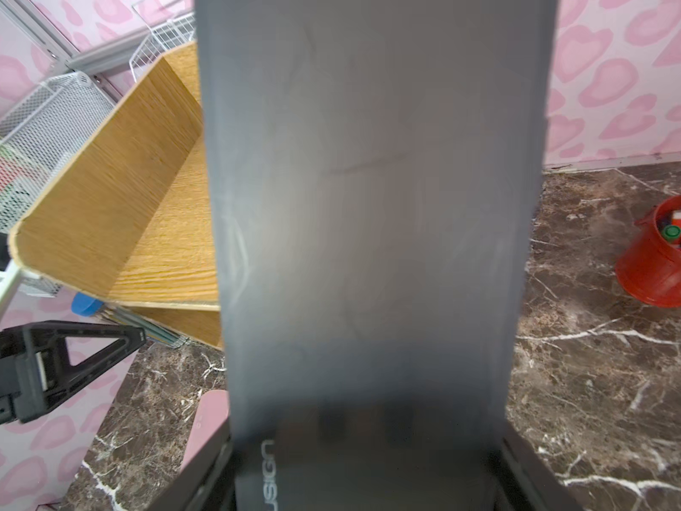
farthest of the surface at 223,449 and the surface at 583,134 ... The surface at 583,134
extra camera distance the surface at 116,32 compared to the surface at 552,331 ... 13.9 centimetres
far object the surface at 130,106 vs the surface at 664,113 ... The surface at 664,113
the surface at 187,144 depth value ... 37.3 centimetres
